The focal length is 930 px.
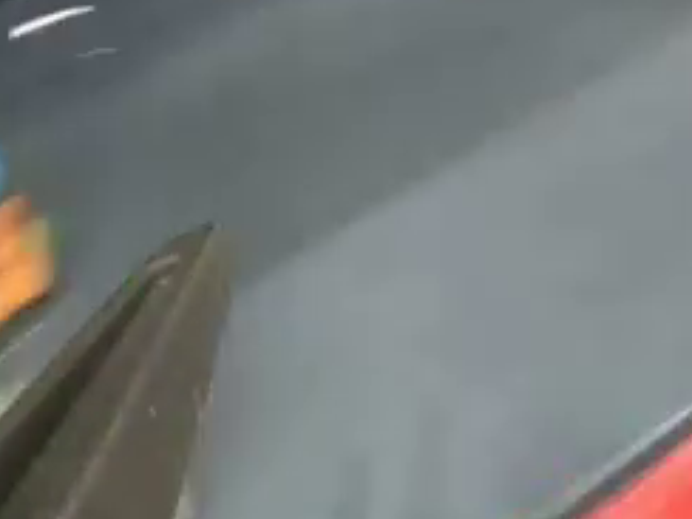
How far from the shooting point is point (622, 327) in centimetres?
27.9

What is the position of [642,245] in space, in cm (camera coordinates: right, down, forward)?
(10.0, -0.5, 29.9)

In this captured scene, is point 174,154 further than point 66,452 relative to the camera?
Yes

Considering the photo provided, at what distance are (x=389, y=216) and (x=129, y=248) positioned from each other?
10.3 cm

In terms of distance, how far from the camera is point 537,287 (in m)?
0.301

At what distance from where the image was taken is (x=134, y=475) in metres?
0.096

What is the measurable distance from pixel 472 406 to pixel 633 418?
0.163ft

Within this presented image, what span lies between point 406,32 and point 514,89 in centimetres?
7.0

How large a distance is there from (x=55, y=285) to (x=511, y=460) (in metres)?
0.196

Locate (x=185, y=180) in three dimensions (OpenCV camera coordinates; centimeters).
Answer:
(-6.2, -3.1, 39.6)

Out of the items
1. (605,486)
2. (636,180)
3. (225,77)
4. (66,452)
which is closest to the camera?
(66,452)

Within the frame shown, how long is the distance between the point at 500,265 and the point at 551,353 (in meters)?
0.043

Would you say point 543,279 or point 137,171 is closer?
point 543,279

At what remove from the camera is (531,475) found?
0.837ft

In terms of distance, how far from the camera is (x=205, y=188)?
0.388 m

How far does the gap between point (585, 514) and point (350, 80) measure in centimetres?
23.1

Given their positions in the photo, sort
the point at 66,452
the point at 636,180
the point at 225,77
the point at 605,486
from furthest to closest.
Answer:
the point at 225,77, the point at 636,180, the point at 605,486, the point at 66,452

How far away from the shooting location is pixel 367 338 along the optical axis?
1.017ft

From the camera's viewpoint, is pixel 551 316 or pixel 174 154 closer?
pixel 551 316

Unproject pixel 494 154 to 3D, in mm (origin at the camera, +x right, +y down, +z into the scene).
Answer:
(58, -40, 352)

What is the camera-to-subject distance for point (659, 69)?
0.360m

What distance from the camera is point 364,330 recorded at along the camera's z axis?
1.024 feet

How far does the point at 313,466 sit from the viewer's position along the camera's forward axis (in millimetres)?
282
